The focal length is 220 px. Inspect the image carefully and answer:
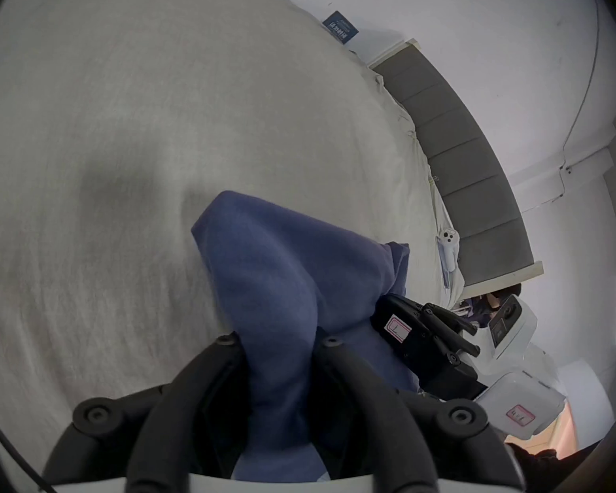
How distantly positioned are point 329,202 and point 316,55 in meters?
0.377

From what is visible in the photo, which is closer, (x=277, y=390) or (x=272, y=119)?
(x=277, y=390)

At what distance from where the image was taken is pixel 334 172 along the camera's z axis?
0.252 metres

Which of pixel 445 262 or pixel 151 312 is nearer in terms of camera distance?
pixel 151 312

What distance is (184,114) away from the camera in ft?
0.397

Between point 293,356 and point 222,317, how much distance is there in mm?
52

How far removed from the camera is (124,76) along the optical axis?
0.086 m

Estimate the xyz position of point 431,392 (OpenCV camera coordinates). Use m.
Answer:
(0.100, 0.116, 0.137)

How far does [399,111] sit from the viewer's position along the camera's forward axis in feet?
2.499

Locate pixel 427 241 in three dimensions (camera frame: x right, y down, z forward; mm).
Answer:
(300, -8, 512)

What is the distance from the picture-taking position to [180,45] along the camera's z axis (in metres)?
0.122

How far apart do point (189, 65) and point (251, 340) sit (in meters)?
0.211

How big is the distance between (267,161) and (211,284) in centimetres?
10.9

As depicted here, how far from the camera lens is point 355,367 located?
74 mm

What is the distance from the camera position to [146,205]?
0.096 m

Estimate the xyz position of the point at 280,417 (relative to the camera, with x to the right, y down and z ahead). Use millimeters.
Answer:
(-9, 75, 79)

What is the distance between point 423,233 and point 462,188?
373mm

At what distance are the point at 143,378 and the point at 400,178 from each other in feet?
1.723

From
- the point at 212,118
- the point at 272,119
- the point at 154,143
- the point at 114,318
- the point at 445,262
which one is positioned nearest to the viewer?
the point at 114,318

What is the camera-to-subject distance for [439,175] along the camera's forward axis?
0.731 metres

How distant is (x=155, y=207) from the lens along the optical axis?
100mm

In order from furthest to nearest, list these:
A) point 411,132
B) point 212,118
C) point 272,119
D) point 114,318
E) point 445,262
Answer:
point 411,132, point 445,262, point 272,119, point 212,118, point 114,318

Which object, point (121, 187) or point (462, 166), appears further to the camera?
point (462, 166)
